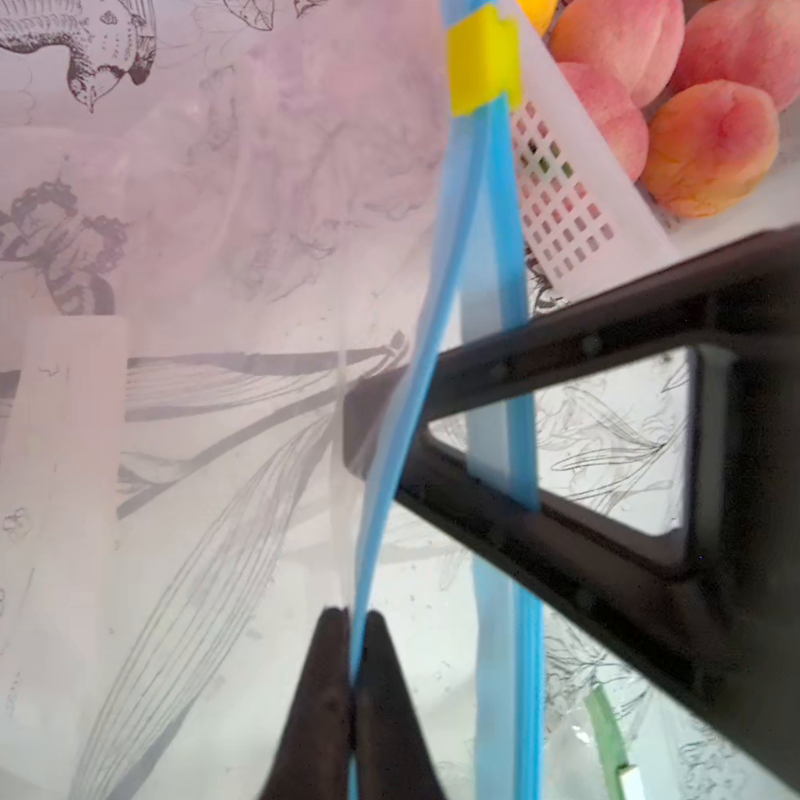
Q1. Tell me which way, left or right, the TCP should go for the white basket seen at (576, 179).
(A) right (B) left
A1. A

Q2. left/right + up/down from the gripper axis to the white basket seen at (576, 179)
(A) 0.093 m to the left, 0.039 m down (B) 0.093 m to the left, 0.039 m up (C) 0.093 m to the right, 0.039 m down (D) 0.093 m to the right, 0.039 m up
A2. D

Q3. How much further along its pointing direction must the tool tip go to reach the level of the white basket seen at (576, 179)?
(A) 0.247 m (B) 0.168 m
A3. B

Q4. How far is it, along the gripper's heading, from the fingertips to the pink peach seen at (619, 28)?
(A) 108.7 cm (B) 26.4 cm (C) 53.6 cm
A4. B

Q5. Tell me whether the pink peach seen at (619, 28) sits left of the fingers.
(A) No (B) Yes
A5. A

